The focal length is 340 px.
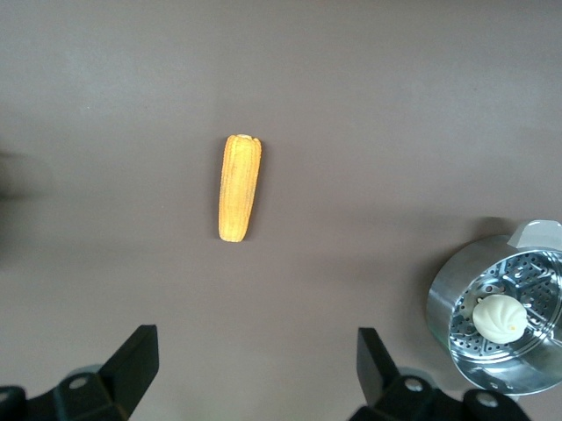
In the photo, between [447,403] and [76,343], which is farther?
[76,343]

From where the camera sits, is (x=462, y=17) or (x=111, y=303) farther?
(x=111, y=303)

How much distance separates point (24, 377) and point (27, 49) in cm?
52.4

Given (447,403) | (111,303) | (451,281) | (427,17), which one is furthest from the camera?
(111,303)

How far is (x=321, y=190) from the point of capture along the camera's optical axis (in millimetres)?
521

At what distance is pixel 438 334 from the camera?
0.54 metres

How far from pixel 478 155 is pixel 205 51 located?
0.43 meters

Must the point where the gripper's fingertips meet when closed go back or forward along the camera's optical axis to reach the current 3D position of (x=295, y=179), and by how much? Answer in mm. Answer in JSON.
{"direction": "forward", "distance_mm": 352}

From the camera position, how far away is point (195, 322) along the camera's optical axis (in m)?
0.56

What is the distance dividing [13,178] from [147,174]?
198 mm

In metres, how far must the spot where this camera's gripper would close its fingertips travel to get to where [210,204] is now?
0.38

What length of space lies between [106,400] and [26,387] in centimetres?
65.4

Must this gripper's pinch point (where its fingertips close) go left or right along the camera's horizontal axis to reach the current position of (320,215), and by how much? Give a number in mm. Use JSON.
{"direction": "right", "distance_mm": 69}

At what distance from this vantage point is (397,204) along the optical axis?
530 mm

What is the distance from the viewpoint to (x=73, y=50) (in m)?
0.46

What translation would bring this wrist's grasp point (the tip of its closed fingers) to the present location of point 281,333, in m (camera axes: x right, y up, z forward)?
(0.008, -0.146, 0.408)

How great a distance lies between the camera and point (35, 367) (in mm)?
568

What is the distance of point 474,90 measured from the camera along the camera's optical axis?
49.6 cm

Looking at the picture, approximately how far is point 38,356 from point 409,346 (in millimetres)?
630

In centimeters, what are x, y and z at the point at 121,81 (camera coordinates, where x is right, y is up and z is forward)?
(-22.8, 18.5, 47.5)

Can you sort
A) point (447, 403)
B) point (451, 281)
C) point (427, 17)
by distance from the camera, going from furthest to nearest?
point (451, 281), point (427, 17), point (447, 403)

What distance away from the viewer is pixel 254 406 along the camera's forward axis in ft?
1.98

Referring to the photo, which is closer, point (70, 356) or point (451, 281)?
point (451, 281)

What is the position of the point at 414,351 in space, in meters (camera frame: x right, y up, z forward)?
(0.228, -0.243, 0.588)

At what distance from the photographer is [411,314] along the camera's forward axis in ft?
1.88

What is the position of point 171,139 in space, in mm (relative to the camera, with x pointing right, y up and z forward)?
(-163, 106, 496)

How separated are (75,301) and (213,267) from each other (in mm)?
233
